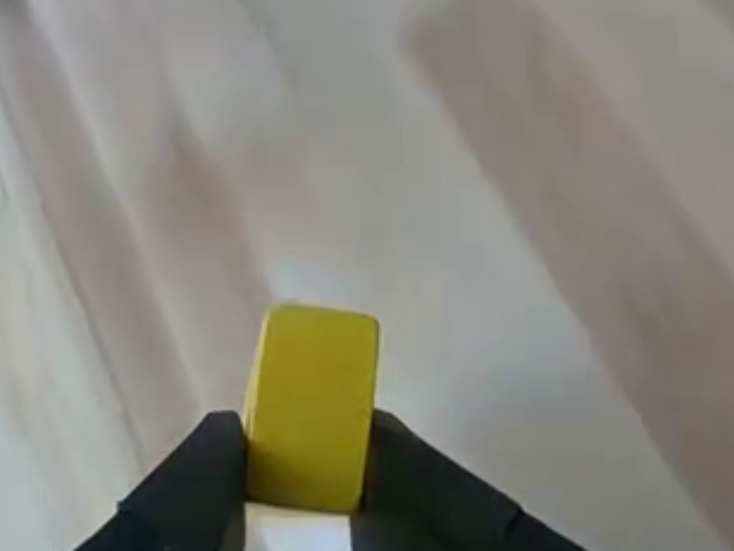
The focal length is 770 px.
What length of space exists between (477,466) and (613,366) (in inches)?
2.13

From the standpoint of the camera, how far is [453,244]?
0.942ft

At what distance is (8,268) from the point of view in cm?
33.0

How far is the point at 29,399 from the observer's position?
0.310 m

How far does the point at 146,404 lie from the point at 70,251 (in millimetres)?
80

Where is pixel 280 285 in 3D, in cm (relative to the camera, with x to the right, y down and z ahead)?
(-3.4, 0.4, 29.8)

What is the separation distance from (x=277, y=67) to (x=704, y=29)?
0.503ft

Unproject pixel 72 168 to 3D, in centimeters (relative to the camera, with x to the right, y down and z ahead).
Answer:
(-13.3, -4.9, 33.5)

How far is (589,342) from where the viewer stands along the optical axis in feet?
0.882

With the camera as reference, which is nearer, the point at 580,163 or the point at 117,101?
the point at 580,163

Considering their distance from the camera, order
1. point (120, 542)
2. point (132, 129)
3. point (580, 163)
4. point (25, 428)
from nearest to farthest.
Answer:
point (120, 542) < point (580, 163) < point (25, 428) < point (132, 129)

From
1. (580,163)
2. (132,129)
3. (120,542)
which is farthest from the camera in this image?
(132,129)

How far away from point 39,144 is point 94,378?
0.117 metres

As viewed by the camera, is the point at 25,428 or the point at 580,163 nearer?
the point at 580,163

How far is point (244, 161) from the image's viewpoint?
1.035 feet

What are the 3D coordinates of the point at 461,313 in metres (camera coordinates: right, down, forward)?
(0.031, 0.014, 0.280)

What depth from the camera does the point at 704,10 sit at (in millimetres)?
289

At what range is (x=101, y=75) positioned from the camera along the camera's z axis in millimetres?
343

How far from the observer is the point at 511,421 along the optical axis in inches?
10.53

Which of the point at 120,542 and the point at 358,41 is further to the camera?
the point at 358,41

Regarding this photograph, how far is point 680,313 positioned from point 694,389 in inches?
0.96

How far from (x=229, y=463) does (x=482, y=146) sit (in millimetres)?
228

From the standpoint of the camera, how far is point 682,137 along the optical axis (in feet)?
0.916
